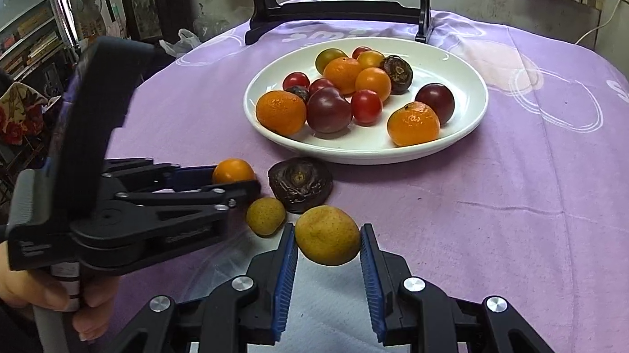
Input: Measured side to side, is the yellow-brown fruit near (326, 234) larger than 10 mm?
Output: yes
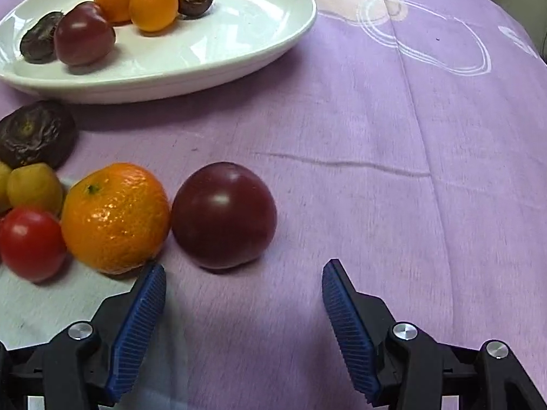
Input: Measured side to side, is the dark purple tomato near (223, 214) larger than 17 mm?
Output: yes
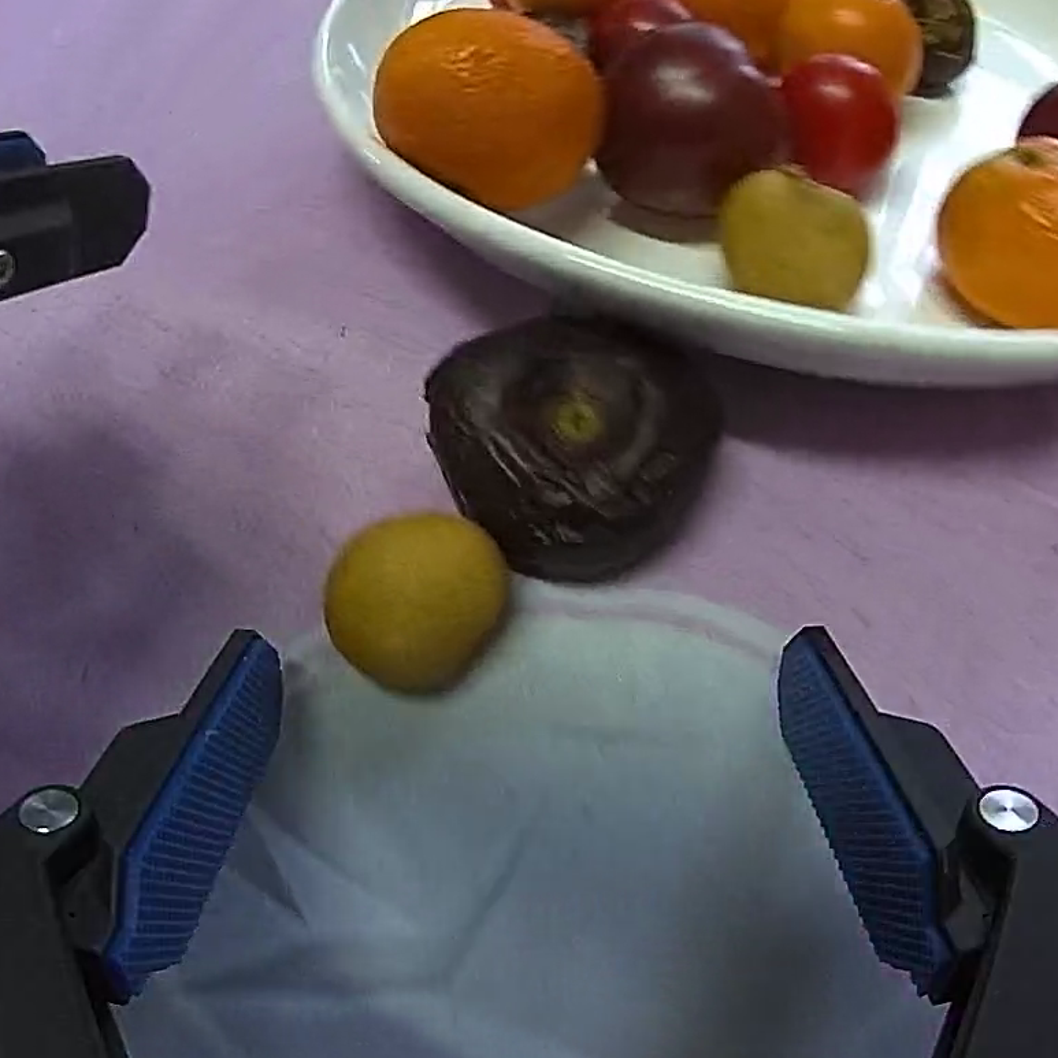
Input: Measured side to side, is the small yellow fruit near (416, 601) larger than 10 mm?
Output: yes
